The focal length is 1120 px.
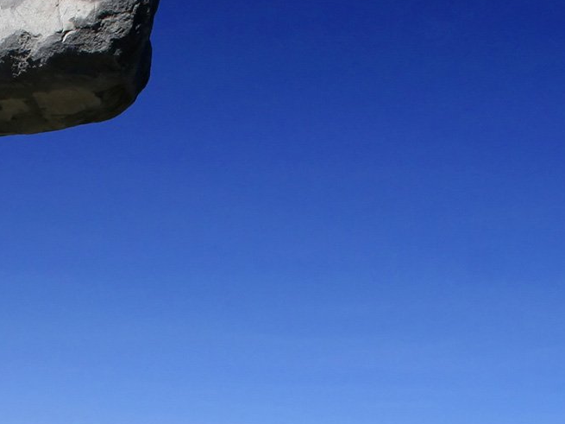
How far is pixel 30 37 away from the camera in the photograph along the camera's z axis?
3361 millimetres

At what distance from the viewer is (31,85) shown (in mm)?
3458

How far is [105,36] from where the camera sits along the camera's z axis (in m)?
3.34

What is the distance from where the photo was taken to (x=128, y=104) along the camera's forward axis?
3.67 m

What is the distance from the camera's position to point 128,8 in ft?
11.0

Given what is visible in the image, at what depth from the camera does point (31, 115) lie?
3731 mm

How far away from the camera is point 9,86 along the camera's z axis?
346 centimetres

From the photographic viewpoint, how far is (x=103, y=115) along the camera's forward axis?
12.2 ft

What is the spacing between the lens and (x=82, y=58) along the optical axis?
3.36 meters
